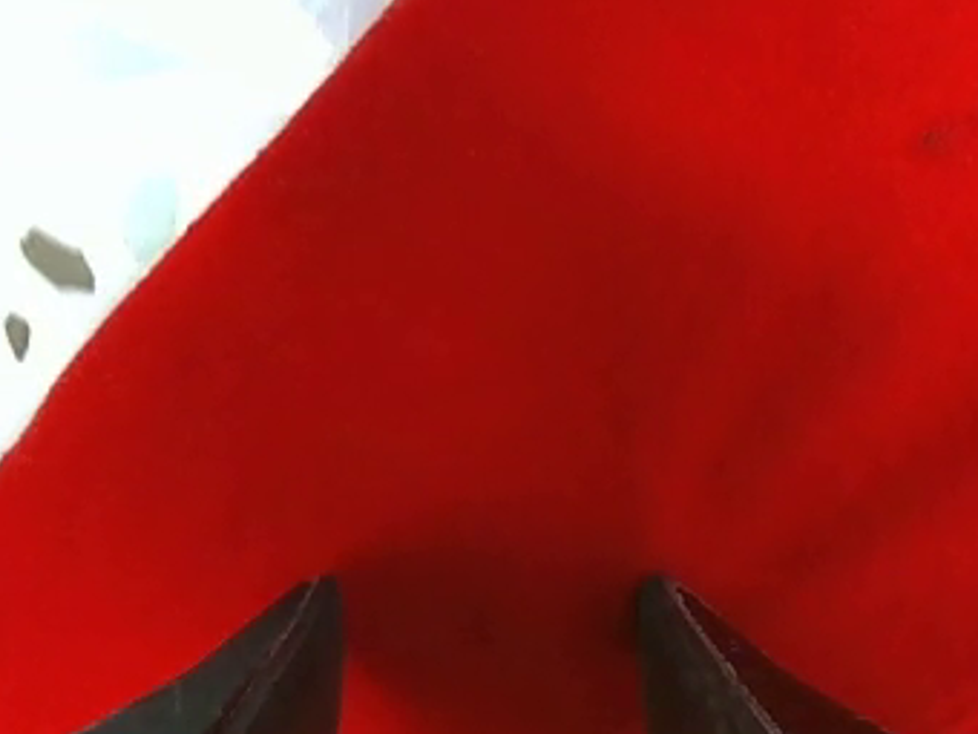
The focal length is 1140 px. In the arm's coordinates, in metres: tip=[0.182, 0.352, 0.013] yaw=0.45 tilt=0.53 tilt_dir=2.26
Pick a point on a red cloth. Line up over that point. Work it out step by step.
Red cloth: pixel (841, 211)
Spot straight below the gripper: (489, 600)
Offset right in the image ≈ 0.040 m
Offset up in the image ≈ 0.052 m
Image right, in the arm's axes = (cos(yaw), sin(yaw)) = (cos(0.45), sin(0.45)) = (0.900, 0.435)
Image up, in the arm's axes = (-sin(yaw), cos(yaw)) = (-0.435, 0.900)
Move = offset right × image right + offset up × image up = 0.040 × (0.900, 0.435) + 0.052 × (-0.435, 0.900) = (0.013, 0.064) m
New position = tip + move = (0.182, 0.352) + (0.013, 0.064) = (0.195, 0.416) m
Distance to move = √(0.013² + 0.064²) = 0.065 m
Lined up already (within 0.02 m)? 0.065 ≥ 0.02, so no
